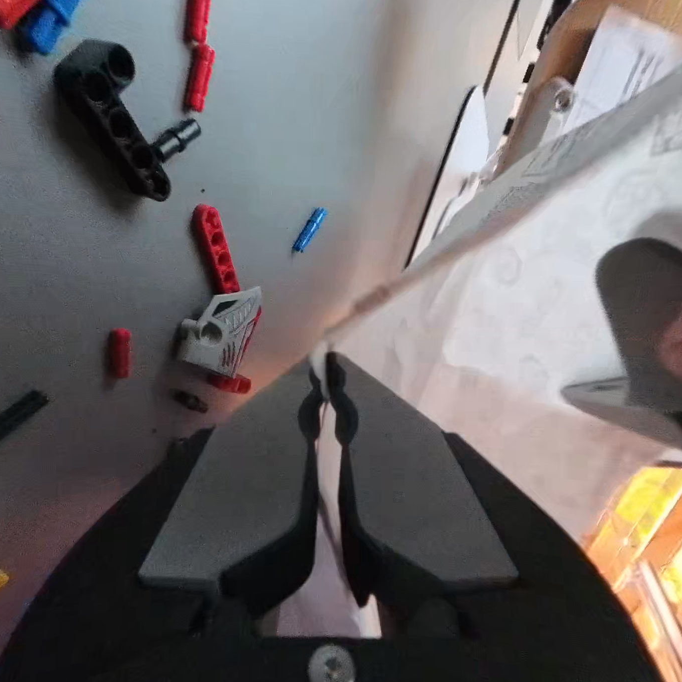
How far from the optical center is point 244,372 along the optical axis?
0.19 metres

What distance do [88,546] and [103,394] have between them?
0.07 m

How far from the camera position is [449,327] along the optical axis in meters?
0.15

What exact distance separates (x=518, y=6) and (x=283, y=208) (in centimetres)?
36.7

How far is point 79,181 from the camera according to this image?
3.92 inches

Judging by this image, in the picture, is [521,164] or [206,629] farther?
[521,164]

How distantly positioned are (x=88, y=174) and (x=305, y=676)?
4.46 inches

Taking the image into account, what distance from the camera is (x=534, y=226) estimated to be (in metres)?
0.13

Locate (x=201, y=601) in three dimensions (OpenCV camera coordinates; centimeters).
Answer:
(-2.1, 4.0, 5.6)

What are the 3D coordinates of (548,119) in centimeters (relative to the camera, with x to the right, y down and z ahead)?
(12.4, -12.9, 26.7)

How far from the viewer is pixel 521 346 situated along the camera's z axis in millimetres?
152

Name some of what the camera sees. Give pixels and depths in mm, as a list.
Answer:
- blue pin [309,229]: 195 mm
- black beam [109,117]: 95 mm
- grey table [6,309]: 91 mm

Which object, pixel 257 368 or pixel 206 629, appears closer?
pixel 206 629

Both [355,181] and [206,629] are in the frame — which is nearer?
[206,629]

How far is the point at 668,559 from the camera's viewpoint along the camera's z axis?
455.2 centimetres

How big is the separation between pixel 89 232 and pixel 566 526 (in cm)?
20.8

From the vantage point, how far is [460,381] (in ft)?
0.52

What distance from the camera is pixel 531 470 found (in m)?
0.17
